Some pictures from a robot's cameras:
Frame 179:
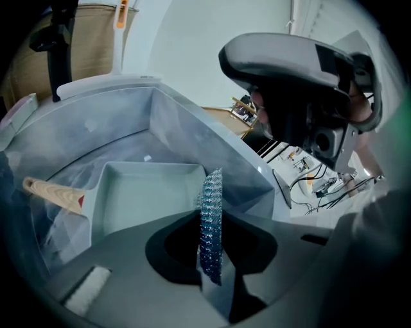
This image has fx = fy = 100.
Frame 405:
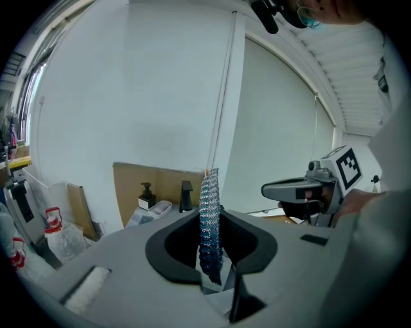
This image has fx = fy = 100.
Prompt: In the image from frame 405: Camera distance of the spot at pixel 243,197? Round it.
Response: 0.91 meters.

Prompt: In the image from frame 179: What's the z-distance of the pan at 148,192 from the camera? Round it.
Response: 0.17 meters.

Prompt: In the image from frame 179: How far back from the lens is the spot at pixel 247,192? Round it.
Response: 0.18 meters.

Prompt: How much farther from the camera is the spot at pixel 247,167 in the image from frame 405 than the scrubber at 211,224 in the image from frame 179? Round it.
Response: 0.77 meters.

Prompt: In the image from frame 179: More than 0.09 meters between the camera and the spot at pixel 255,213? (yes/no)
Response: Yes.

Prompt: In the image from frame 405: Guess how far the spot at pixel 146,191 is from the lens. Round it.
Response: 0.44 meters.

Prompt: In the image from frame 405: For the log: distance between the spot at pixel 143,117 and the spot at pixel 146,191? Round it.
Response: 0.42 meters.

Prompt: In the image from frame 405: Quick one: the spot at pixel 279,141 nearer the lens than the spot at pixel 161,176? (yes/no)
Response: No.

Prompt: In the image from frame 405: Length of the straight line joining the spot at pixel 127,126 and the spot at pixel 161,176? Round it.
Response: 0.36 meters.

